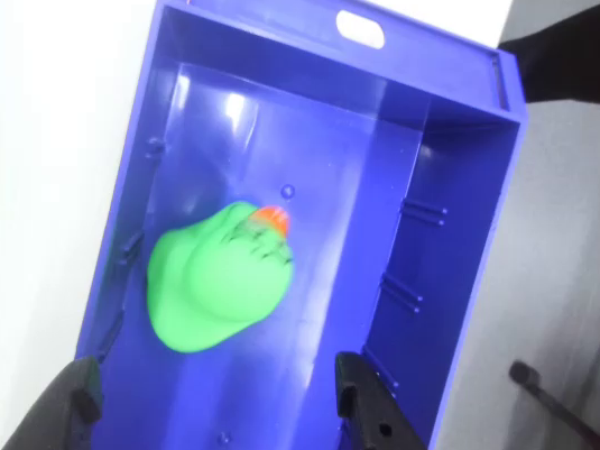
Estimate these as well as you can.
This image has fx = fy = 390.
(1) In this image, is the spot at pixel (554,141) over 50 cm away from the camera? (yes/no)
Solution: yes
(2) what depth is the spot at pixel (523,319) at
I need it in cm.
Solution: 108.2 cm
(3) In terms of distance to the camera, which is greater: the spot at pixel (94,176) or the spot at pixel (574,128)?
Solution: the spot at pixel (574,128)
(4) Kindly provide the distance between the spot at pixel (541,267) and the spot at pixel (94,176). I need it in cm.
Solution: 119.5 cm
(5) Between the spot at pixel (562,348) and the spot at pixel (574,128), how far is it? I need it in cm.
Solution: 60.4 cm
